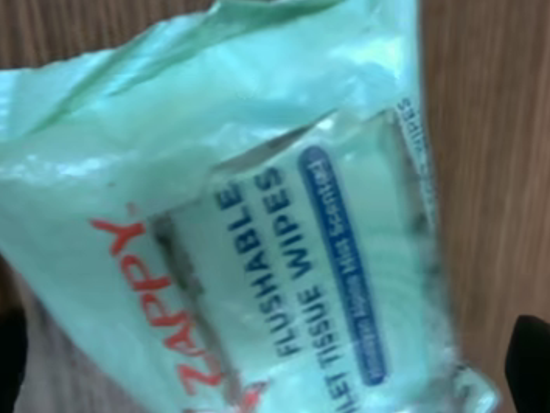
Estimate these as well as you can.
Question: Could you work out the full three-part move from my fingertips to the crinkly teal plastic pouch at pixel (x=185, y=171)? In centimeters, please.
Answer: left 1.2, up 3.6, back 0.3

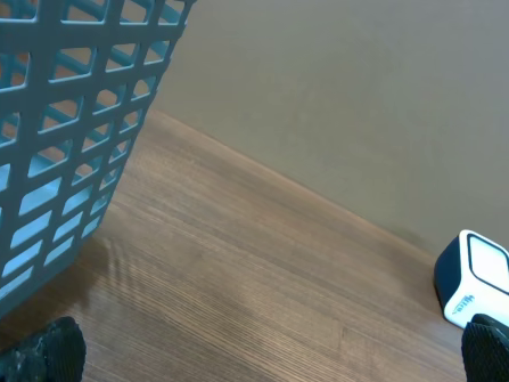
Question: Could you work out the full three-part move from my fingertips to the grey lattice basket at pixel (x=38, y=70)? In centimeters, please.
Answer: left 8.3, up 5.8, forward 6.6

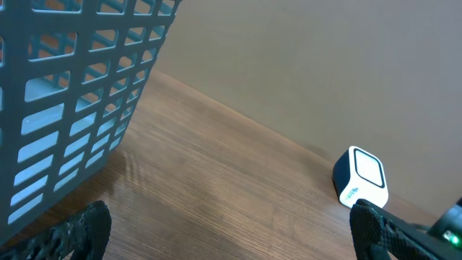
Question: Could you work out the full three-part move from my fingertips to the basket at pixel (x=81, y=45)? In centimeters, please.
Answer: left 8.3, up 5.8, forward 6.5

